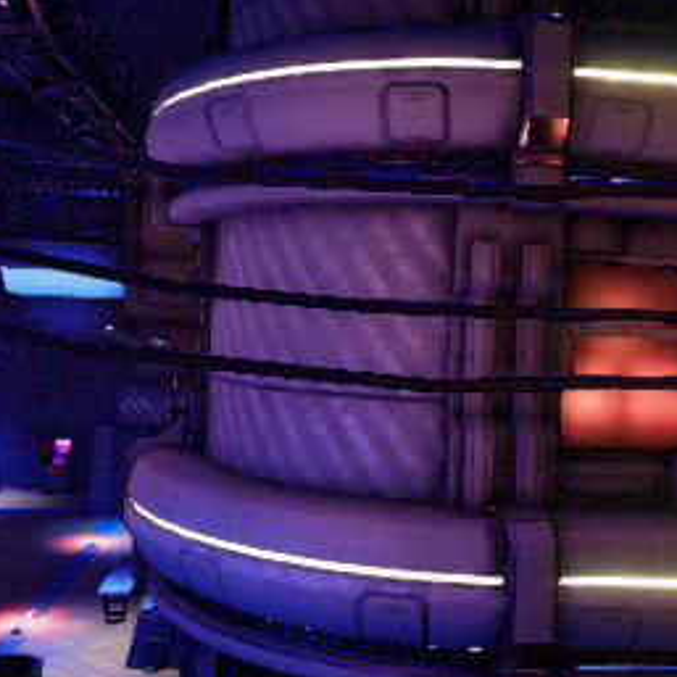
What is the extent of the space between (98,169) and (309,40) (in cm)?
2188

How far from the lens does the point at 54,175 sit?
94.8ft

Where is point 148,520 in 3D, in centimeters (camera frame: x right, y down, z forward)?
(-208, 196, 963)

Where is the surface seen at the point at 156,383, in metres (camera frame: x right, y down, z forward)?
(-5.96, 1.35, 28.34)

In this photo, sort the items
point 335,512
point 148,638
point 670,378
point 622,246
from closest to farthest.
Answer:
point 670,378 → point 335,512 → point 622,246 → point 148,638

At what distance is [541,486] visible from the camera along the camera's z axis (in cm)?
837

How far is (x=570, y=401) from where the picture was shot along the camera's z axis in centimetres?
898

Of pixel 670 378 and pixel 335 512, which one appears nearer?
pixel 670 378

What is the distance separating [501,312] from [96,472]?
1048 inches

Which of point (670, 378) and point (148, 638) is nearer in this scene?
point (670, 378)

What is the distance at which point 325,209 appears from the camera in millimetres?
9045

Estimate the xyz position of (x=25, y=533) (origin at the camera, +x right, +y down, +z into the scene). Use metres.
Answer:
(-8.94, 5.46, 25.13)

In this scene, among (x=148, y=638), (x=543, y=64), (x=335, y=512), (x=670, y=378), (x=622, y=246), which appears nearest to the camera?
(x=670, y=378)

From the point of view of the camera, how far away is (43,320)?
3099cm

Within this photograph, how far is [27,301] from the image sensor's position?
101 ft

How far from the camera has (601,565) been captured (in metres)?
7.80

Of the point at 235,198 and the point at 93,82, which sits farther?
the point at 93,82

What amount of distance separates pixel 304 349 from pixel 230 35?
14.9 feet

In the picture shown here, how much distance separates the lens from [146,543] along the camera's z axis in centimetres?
961

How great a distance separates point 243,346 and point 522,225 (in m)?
3.54

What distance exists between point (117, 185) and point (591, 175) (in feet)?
77.4

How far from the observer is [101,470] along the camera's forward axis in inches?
1080

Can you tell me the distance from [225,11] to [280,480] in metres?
6.28
